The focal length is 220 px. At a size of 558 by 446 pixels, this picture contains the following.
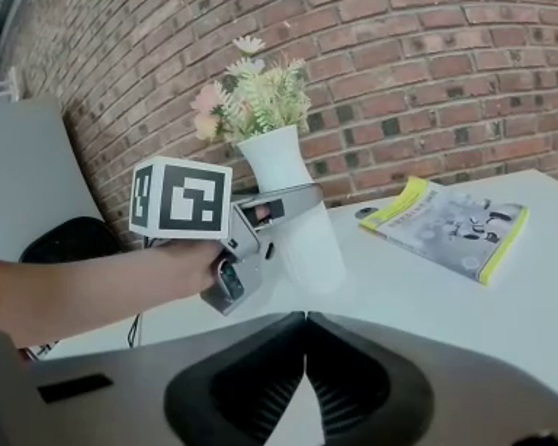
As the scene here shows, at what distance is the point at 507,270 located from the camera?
0.632 feet

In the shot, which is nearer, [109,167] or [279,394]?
[279,394]

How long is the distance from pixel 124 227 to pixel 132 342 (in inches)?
29.64

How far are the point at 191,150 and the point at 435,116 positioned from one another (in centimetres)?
68.3

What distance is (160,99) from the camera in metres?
0.592

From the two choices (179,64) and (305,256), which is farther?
(179,64)

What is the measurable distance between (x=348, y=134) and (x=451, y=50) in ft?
1.064

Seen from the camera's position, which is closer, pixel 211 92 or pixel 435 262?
pixel 211 92

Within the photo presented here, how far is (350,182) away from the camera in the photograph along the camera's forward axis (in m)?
0.546

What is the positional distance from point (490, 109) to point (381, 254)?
18.31 inches

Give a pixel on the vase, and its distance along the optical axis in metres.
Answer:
(279, 159), 0.251 metres

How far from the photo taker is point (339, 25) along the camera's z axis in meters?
0.376

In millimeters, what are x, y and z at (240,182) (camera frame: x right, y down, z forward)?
(-116, -120, 649)

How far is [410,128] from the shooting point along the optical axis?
436mm

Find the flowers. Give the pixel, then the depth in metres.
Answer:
[250,96], 0.216 metres

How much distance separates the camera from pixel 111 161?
0.777 m

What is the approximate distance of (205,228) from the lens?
0.595 ft

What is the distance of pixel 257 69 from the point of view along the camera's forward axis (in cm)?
20.5

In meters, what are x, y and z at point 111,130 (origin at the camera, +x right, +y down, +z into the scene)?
(-0.645, -0.339, 0.704)
